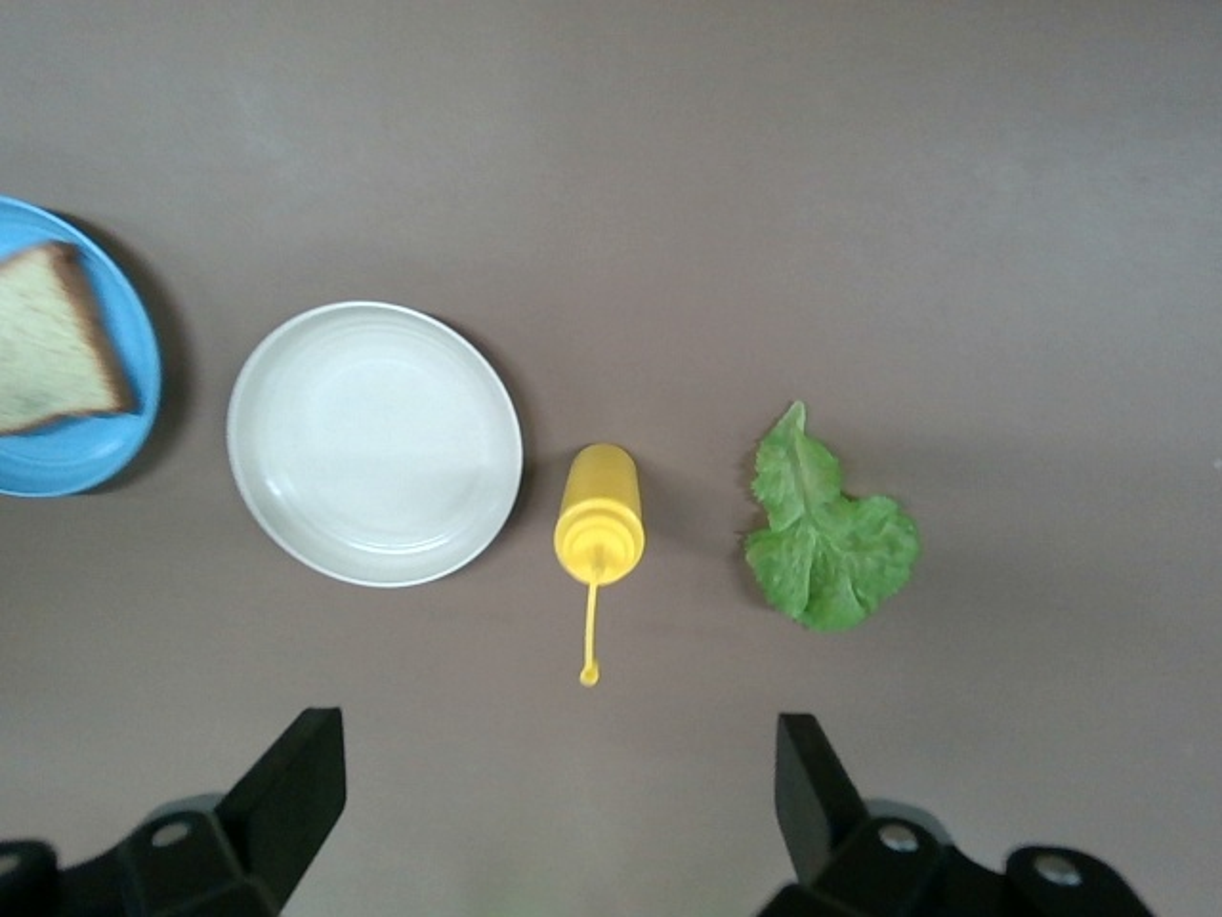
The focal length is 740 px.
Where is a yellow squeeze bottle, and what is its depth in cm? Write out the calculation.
Pixel: (600, 533)
Endpoints: (565, 568), (639, 558)
Span in the image = sqrt((639 - 565)**2 + (568 - 558)**2) = 75 px
Real span ~ 3.9 cm
Distance = focal length * real span / span in the image = 740 * 3.9 / 75 = 38.5 cm
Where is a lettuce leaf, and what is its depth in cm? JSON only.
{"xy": [833, 553], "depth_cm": 52.4}
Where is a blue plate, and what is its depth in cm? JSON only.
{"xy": [65, 457], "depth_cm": 52.0}
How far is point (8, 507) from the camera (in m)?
0.54
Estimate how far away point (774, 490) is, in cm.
51.7
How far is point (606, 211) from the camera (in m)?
0.48
